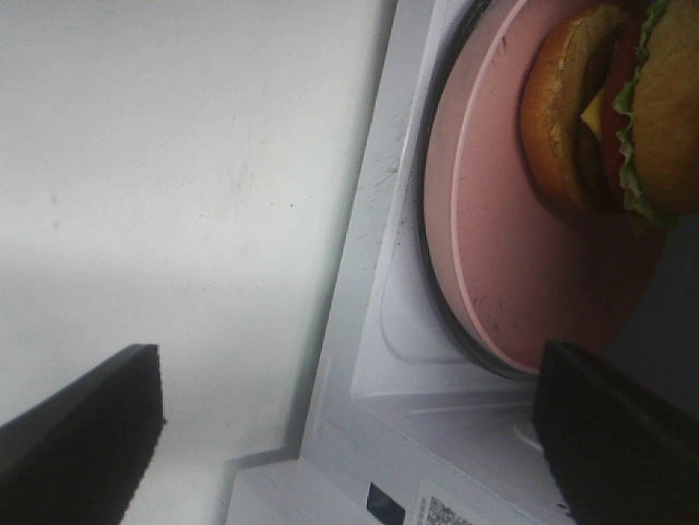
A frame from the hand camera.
To approach the burger at column 609, row 104, should a gripper at the image's centre head right or left in the picture?
Answer:
right
Which half of the photo, right or left, would you crop off to keep the part of the pink plate at column 530, row 273?
Answer:
left
